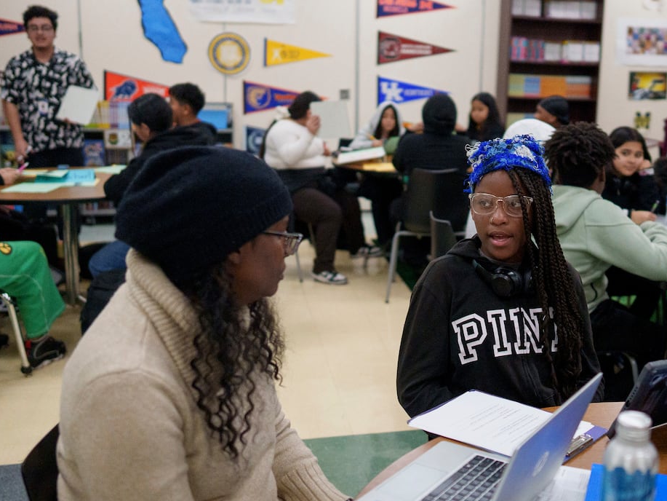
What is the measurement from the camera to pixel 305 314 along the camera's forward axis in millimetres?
4713

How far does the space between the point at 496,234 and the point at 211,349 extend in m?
0.86

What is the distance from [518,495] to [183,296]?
21.1 inches

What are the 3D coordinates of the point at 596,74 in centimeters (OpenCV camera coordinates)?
(264, -177, 787)

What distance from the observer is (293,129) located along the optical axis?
5415 millimetres

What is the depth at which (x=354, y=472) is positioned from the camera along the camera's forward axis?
2.80m

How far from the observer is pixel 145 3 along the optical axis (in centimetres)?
710

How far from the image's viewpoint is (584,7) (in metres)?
7.73

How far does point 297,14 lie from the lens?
7365 millimetres

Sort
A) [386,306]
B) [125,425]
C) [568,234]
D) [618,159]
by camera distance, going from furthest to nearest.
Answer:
[386,306] → [618,159] → [568,234] → [125,425]

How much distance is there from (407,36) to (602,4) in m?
1.95

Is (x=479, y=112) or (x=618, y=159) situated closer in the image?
(x=618, y=159)

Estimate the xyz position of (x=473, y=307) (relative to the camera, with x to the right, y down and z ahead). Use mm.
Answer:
(311, 126, 1740)

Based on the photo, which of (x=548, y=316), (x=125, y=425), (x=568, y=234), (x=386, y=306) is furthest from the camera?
(x=386, y=306)

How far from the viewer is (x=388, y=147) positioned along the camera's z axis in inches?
238

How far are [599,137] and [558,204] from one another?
0.88 ft

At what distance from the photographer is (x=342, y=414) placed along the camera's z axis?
10.9ft

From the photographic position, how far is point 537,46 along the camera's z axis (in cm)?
766

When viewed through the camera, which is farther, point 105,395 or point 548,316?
point 548,316

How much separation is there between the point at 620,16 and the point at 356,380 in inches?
230

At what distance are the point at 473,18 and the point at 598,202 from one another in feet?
17.9

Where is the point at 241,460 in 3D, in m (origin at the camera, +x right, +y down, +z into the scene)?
(-0.14, 0.32, 1.22)

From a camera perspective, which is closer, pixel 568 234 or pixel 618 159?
pixel 568 234
